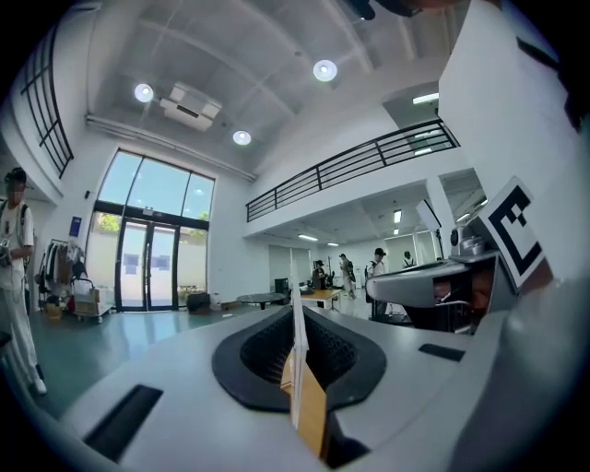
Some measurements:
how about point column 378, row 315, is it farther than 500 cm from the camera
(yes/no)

no

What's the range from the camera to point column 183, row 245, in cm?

331.4 cm, roughly.

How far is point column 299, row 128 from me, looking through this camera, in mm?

3571 mm.

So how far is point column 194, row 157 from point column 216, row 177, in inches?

About 38.9 in, straight-line.

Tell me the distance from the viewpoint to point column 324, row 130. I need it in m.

That's 3.089 m.

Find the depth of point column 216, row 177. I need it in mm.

About 4139 mm from the camera.

